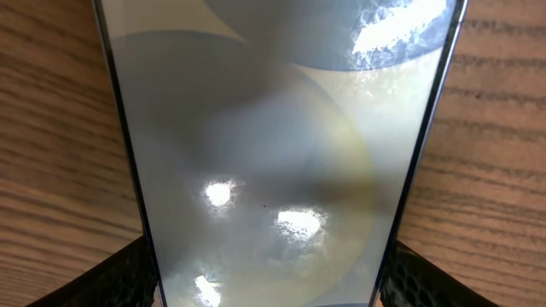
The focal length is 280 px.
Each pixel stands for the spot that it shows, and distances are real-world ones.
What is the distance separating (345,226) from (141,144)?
5.9cm

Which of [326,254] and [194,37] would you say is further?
[326,254]

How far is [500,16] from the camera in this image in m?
0.06

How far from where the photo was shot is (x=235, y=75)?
0.06 m

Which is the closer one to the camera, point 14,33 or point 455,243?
point 14,33

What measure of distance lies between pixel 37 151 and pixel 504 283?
0.16m

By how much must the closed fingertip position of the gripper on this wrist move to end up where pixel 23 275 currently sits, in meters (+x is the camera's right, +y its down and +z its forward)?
(-0.094, 0.012, 0.009)

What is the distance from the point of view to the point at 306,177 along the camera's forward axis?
7.2 cm

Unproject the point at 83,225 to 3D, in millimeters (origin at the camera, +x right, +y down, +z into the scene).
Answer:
(-64, 24, 93)

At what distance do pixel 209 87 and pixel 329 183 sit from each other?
3.8 centimetres

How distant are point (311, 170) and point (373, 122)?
1.9 centimetres

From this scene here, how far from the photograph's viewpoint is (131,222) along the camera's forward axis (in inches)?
3.61

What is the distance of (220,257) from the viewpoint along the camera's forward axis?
0.08 m

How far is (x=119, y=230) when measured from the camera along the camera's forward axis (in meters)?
0.09

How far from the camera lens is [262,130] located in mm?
66

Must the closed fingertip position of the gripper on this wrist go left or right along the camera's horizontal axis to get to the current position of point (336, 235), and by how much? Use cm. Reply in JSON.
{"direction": "right", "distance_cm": 1.9}

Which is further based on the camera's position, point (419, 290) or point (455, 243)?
point (455, 243)

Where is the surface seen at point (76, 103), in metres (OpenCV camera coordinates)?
(-0.053, -0.013, 0.073)

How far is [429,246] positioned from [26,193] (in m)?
0.13

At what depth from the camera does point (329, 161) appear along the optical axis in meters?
0.07

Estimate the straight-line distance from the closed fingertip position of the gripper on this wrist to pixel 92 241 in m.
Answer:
0.06

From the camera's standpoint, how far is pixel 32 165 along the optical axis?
82 mm

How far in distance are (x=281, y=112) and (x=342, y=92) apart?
14 mm

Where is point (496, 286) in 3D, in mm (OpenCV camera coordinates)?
(84, 50, 103)
